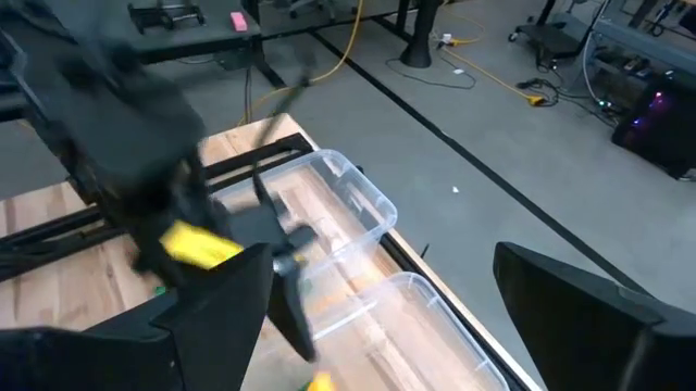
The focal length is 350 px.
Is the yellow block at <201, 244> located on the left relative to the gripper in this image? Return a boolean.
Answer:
true
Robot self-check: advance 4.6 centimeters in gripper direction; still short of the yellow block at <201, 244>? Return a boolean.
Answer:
true
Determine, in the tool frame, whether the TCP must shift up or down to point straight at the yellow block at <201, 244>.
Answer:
down
